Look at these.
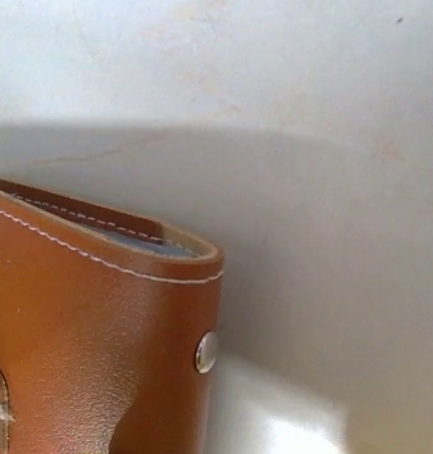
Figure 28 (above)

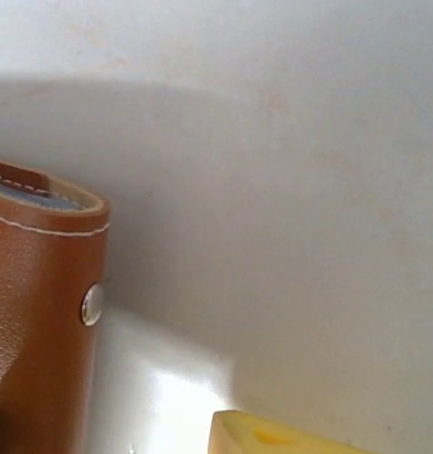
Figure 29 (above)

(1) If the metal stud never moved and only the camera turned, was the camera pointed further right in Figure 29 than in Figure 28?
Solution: yes
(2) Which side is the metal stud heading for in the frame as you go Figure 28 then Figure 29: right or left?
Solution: left
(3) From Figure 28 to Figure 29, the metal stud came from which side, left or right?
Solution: right
